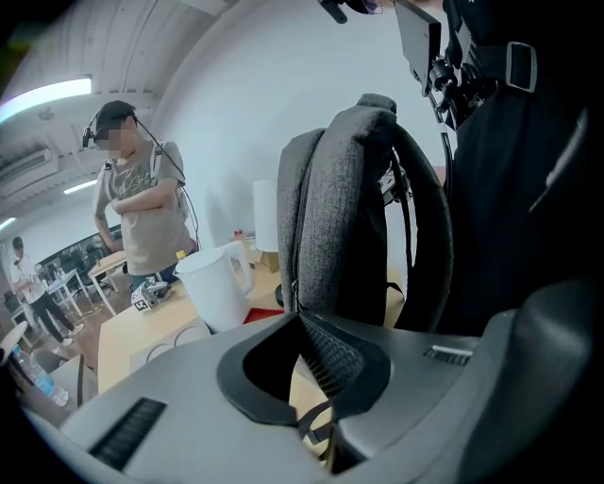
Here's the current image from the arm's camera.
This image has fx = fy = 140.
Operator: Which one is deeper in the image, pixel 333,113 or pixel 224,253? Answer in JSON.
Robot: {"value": "pixel 333,113"}
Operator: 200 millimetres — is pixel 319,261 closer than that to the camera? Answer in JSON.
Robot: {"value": true}
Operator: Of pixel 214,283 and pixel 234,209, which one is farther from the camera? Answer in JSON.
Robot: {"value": "pixel 234,209"}
